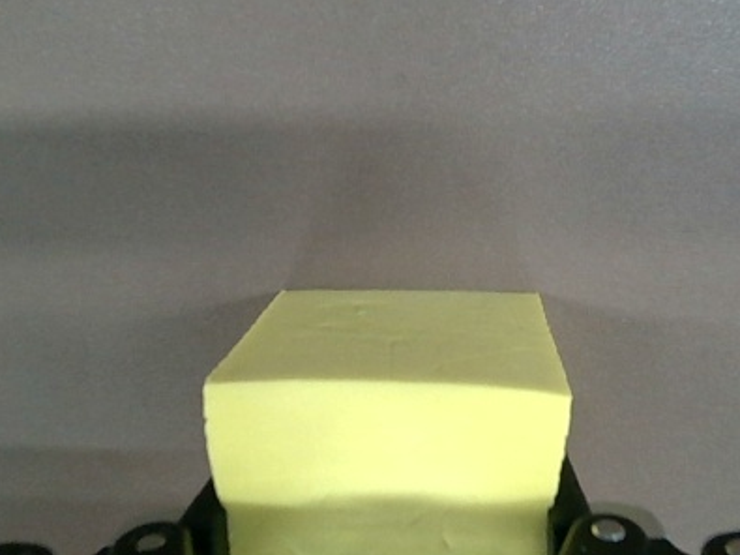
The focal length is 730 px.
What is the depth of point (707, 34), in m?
0.165
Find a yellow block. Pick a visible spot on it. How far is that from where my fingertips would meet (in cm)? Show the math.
Where the fingertips would meet: at (398, 462), depth ≈ 16.4 cm
Yellow block: at (386, 428), depth ≈ 12.0 cm
Ahead = object depth − fingertip depth = 12.0 − 16.4 = -4.4 cm
Right of the fingertips ≈ 0.1 cm
Down from the fingertips ≈ -2.2 cm
Straight-line distance = √(ahead² + right² + down²) = √((-4.4)² + 0.1² + (-2.2)²) = 4.9 cm
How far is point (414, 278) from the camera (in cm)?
17.5
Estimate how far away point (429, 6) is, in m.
0.164
